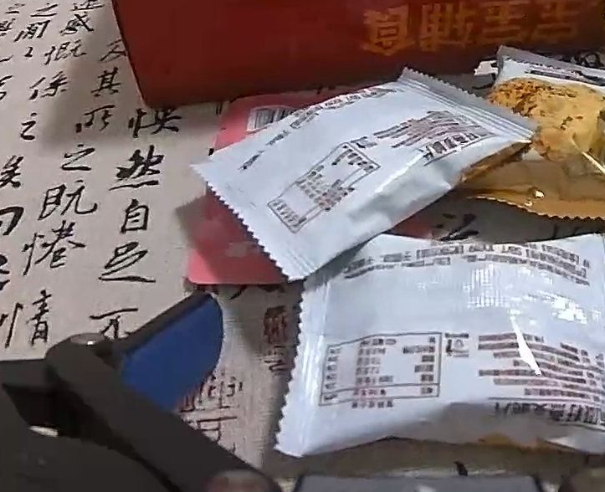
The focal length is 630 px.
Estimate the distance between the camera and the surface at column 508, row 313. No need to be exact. About 136 mm from the camera.
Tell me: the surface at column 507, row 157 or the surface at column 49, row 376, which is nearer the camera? It looks like the surface at column 49, row 376 is nearer.
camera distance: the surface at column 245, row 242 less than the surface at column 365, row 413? no
